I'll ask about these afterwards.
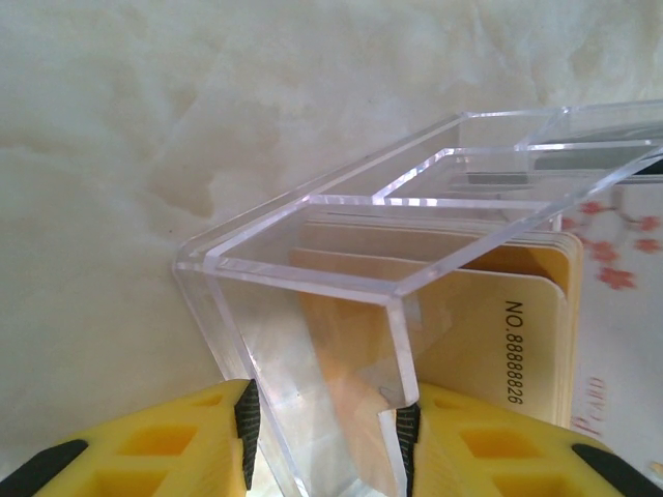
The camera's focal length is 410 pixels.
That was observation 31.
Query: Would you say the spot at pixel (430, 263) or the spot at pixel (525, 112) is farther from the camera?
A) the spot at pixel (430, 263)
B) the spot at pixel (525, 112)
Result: B) the spot at pixel (525, 112)
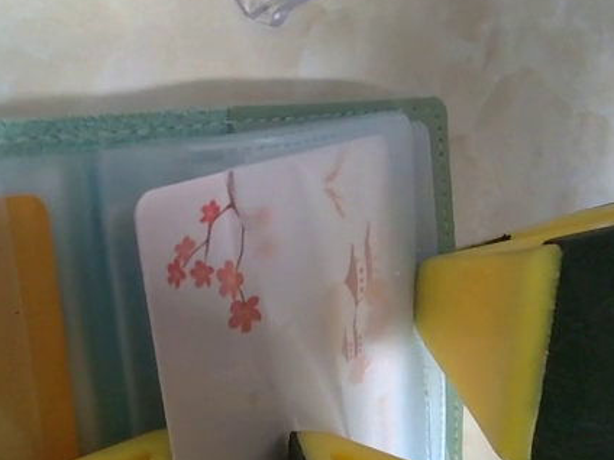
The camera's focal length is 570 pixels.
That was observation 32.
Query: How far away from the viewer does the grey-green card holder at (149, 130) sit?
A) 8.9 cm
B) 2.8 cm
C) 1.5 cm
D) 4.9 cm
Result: A) 8.9 cm
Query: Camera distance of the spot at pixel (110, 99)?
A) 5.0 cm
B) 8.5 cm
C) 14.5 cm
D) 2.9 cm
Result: B) 8.5 cm
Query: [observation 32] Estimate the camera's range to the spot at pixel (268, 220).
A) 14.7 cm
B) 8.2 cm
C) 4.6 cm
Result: B) 8.2 cm
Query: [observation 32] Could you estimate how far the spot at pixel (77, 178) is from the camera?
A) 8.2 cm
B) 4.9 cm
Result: A) 8.2 cm
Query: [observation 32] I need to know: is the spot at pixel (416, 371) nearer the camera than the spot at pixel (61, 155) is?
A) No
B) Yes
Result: A) No
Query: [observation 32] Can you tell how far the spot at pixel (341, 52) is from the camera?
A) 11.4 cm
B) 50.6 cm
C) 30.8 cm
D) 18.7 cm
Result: A) 11.4 cm
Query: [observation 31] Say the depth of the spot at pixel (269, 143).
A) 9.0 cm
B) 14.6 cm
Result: A) 9.0 cm
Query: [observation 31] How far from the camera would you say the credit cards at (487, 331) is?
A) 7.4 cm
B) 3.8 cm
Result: A) 7.4 cm
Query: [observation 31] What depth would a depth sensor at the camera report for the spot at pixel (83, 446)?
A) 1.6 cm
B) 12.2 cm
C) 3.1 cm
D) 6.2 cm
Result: D) 6.2 cm
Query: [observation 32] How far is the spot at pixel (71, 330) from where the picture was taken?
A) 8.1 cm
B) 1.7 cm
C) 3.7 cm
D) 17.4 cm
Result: A) 8.1 cm
